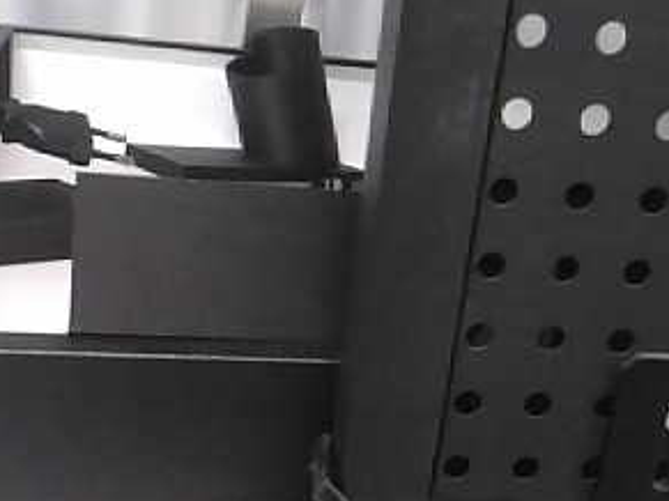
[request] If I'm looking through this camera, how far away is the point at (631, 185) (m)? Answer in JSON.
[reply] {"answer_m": 0.228}
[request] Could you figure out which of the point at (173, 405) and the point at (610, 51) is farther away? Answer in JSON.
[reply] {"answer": "point at (173, 405)"}
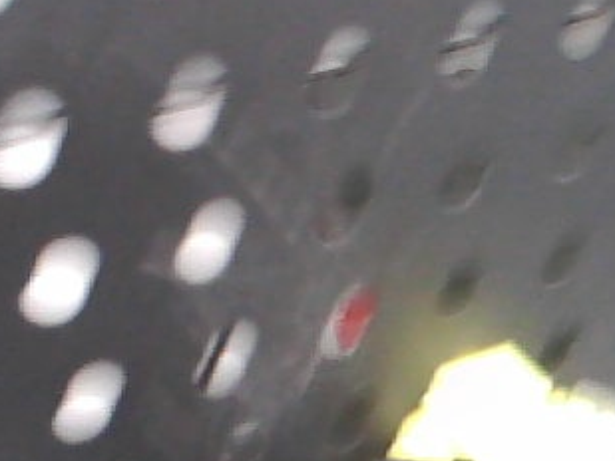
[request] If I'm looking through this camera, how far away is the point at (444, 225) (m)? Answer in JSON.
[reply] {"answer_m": 0.123}
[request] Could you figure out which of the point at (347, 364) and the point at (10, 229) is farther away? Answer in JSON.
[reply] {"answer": "point at (347, 364)"}
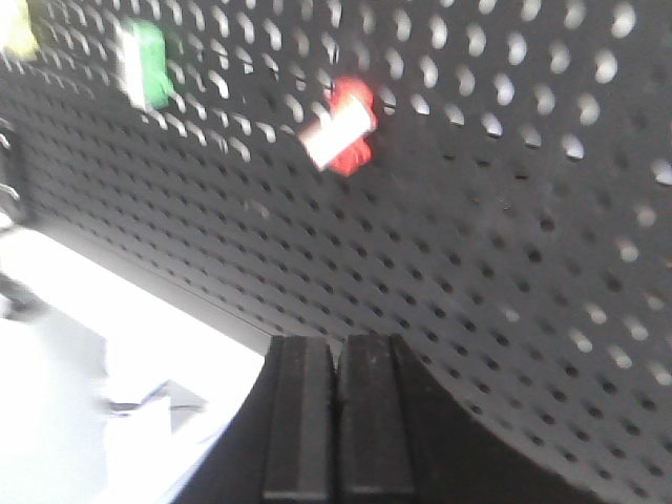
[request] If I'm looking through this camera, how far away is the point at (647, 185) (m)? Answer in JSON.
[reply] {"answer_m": 0.201}
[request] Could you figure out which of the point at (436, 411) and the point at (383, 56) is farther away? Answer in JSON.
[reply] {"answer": "point at (383, 56)"}
